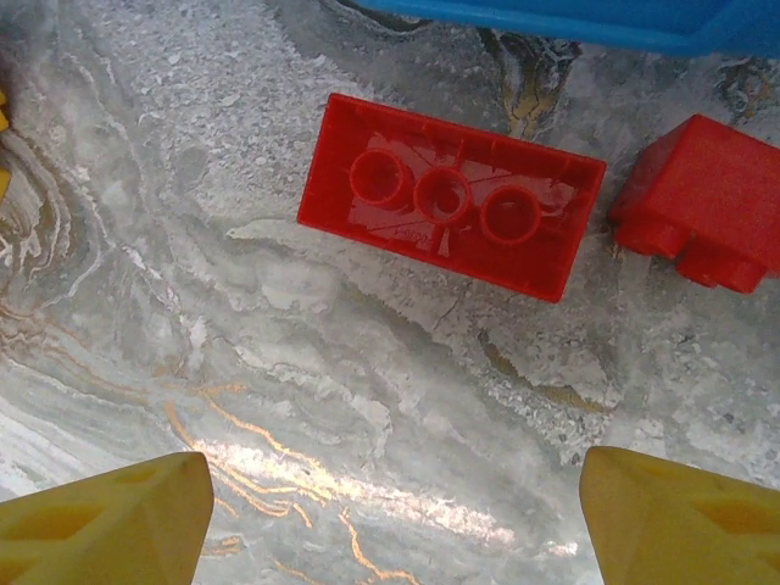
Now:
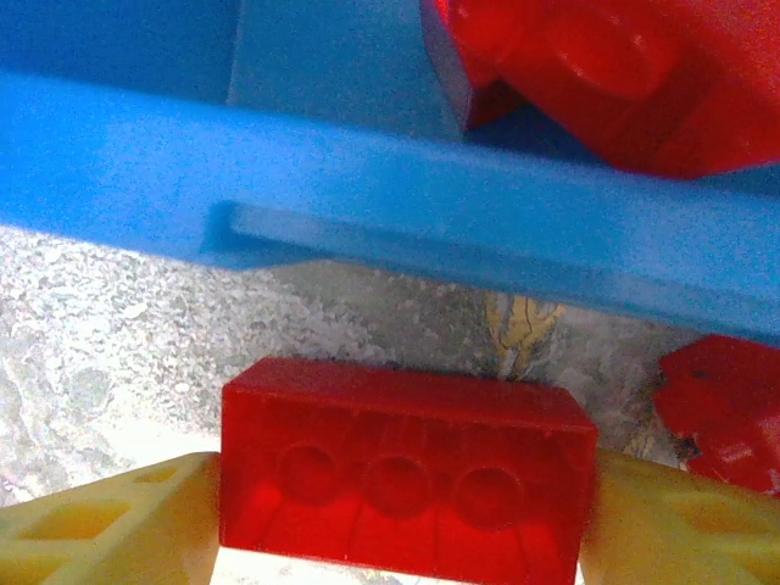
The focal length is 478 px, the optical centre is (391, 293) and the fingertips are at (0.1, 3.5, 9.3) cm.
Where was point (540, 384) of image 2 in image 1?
[546, 147]
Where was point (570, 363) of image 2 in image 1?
[570, 130]
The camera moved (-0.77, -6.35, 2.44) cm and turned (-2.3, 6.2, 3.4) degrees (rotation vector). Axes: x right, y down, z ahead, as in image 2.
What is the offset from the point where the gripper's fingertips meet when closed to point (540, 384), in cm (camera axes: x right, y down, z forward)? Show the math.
Same point in image 1: (546, 147)
Lens distortion: small
With the camera's turn undone = (546, 147) rotated by (2.3, -6.2, -3.4) degrees = (483, 123)
Shift in y = 123 - 384 = -261 px
Pixels from centre = 123 - 293 = -170 px
Depth = (focal length * move down - pixels from centre * move ahead) / shift = (478 * (-6.35) - (-170) * 2.44) / (-261) = (-3035.3 - (-414.8)) / (-261) = -2620.5 / (-261) = 10.0 cm
Right of the camera = (x - centre x) * depth / focal length = (540 - 391) * 10.0 / 478 = 3.1 cm
Down from the camera = (y - centre y) * depth / focal length = (384 - 293) * 10.0 / 478 = 1.9 cm
Offset = (right, down, depth) - fingertips = (3.1, 1.9, 10.0) - (0.1, 3.5, 9.3) = (3.0, -1.6, 0.7) cm
Is that point where the fingertips would close? maybe
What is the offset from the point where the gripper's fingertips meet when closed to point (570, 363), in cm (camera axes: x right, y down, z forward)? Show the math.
Same point in image 1: (570, 130)
Lens distortion: small
With the camera's turn undone = (570, 130) rotated by (2.3, -6.2, -3.4) degrees = (505, 105)
Shift in y = 105 - 363 = -258 px
Pixels from centre = 105 - 293 = -188 px
Depth = (focal length * move down - pixels from centre * move ahead) / shift = (478 * (-6.35) - (-188) * 2.44) / (-258) = (-3035.3 - (-458.72)) / (-258) = -2576.58 / (-258) = 10.0 cm
Right of the camera = (x - centre x) * depth / focal length = (570 - 391) * 10.0 / 478 = 3.7 cm
Down from the camera = (y - centre y) * depth / focal length = (363 - 293) * 10.0 / 478 = 1.5 cm
Offset = (right, down, depth) - fingertips = (3.7, 1.5, 10.0) - (0.1, 3.5, 9.3) = (3.6, -2.0, 0.7) cm
Is that point where the fingertips would close? maybe
